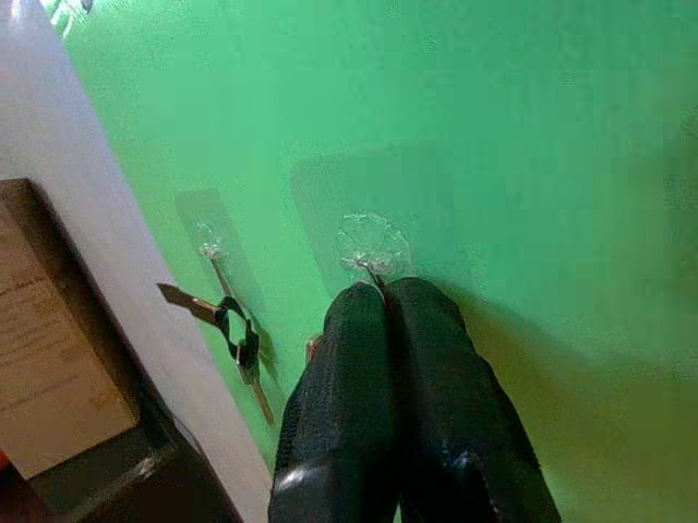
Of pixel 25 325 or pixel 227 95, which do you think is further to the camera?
pixel 25 325

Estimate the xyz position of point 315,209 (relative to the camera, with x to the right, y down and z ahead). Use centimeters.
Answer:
(-0.9, -1.3, 12.4)

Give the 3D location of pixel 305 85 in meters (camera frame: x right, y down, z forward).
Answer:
(-0.010, -0.040, 0.103)

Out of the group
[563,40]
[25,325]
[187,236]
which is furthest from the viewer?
[25,325]

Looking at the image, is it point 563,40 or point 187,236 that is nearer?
point 563,40

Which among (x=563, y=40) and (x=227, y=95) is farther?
(x=227, y=95)

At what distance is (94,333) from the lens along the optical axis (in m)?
0.66

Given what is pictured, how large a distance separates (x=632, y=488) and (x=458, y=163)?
7.3cm

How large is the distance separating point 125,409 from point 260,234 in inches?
25.55

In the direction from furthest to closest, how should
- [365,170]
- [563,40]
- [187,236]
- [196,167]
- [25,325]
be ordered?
[25,325], [187,236], [196,167], [365,170], [563,40]

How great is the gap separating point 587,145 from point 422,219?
0.04m

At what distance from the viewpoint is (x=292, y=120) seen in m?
0.11

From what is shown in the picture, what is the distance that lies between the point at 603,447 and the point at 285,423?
0.212ft

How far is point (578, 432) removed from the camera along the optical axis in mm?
89

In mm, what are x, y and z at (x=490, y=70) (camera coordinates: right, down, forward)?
(23, -30, 69)

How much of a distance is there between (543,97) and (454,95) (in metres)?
0.02

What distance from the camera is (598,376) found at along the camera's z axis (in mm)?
80

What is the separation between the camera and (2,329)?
59.7 centimetres

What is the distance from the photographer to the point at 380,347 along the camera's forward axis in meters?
0.08

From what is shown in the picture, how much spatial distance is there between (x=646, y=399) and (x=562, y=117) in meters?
0.05

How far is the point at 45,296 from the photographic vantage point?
60.6cm

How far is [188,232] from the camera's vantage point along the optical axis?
21.8cm

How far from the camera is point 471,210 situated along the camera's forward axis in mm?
84
